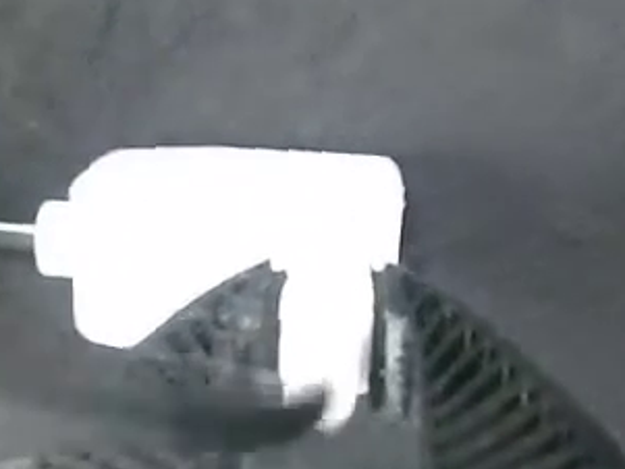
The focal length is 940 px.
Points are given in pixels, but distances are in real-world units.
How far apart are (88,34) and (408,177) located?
0.179 ft

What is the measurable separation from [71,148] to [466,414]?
82mm

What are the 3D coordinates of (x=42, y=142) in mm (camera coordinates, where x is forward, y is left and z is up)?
(154, 43, 15)

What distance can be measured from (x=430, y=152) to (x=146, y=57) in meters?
0.047

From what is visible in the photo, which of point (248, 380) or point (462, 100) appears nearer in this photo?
point (248, 380)

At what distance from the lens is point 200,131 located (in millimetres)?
151

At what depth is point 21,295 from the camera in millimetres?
163

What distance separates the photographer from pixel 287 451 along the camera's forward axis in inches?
6.64

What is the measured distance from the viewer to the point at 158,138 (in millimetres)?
152

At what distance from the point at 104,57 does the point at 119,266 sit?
0.033m

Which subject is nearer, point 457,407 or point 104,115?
point 457,407

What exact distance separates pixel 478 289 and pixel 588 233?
0.020m

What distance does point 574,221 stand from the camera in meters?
0.150

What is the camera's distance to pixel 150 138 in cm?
15.2

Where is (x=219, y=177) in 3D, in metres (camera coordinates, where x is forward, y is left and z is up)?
(0.145, 0.014, 0.009)

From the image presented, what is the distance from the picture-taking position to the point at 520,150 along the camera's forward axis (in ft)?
0.482

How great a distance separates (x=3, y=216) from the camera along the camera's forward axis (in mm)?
159

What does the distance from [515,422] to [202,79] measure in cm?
7.6

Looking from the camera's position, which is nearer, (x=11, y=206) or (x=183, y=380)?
(x=183, y=380)

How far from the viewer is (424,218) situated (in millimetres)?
152

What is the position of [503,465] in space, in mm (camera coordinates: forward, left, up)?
(95, -19, -23)
